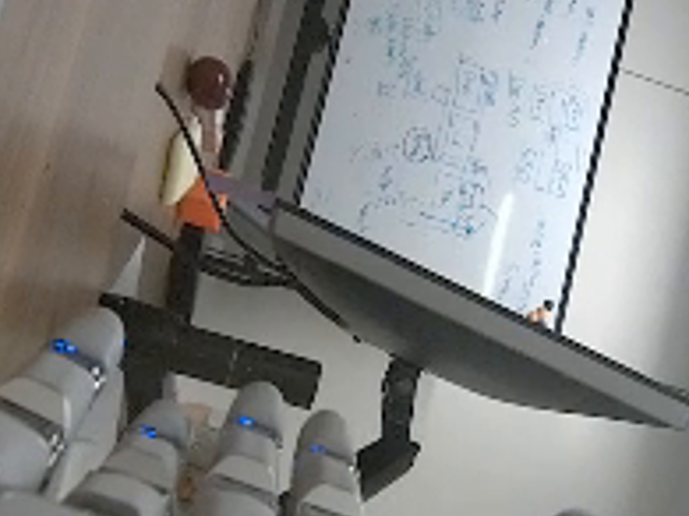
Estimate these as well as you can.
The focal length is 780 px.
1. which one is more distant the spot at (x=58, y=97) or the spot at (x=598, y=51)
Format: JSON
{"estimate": "spot at (x=598, y=51)"}
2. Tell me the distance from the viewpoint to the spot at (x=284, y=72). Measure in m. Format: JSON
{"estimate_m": 1.96}
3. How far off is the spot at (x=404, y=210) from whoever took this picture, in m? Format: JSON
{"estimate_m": 1.99}
